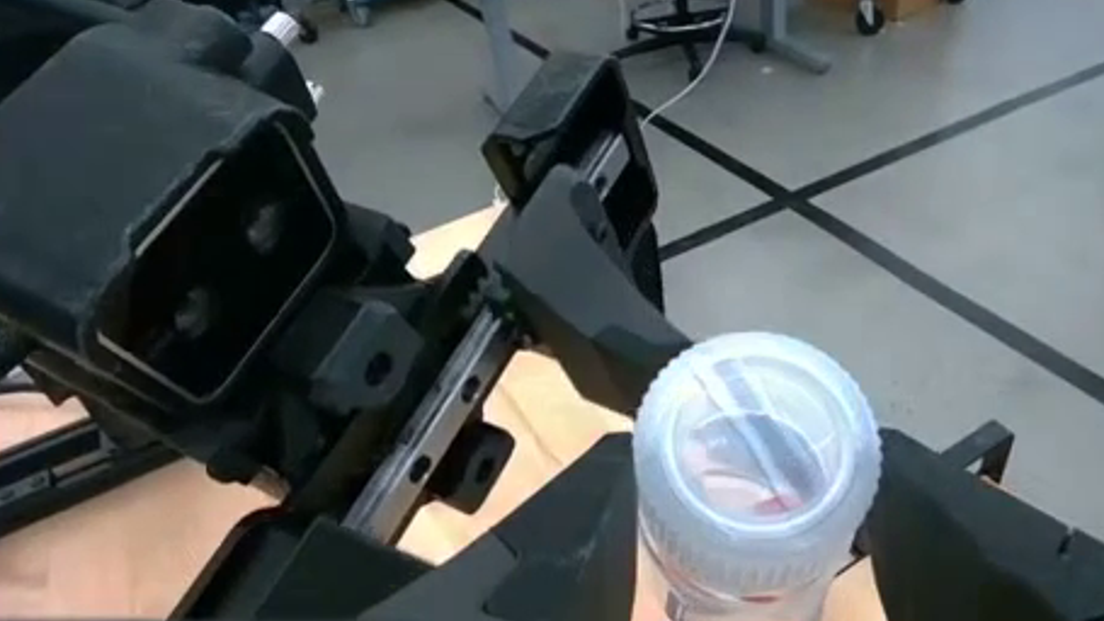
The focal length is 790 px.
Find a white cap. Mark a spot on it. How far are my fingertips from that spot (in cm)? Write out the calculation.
Where the fingertips would meet: pixel (747, 461), depth ≈ 10.9 cm
White cap: pixel (755, 428), depth ≈ 9.9 cm
Ahead = object depth - fingertip depth = 9.9 - 10.9 = -1.0 cm
Right of the fingertips ≈ 0.0 cm
Down from the fingertips ≈ -0.6 cm
Distance = sqrt(ahead^2 + right^2 + down^2) = sqrt((-1.0)^2 + 0.0^2 + (-0.6)^2) = 1.2 cm
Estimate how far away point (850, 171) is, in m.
2.511
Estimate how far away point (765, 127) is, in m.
2.796
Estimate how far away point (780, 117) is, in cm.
285.2
